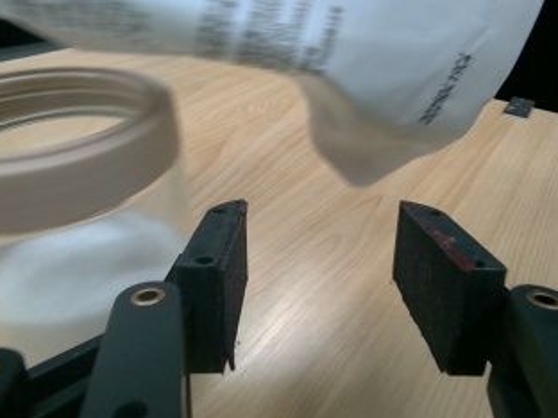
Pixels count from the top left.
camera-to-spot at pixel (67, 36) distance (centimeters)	9
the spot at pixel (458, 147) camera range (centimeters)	30
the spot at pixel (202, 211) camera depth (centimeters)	23
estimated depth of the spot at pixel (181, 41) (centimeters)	9
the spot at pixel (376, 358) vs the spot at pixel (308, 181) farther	spot at pixel (308, 181)
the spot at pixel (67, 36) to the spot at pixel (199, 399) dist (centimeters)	12
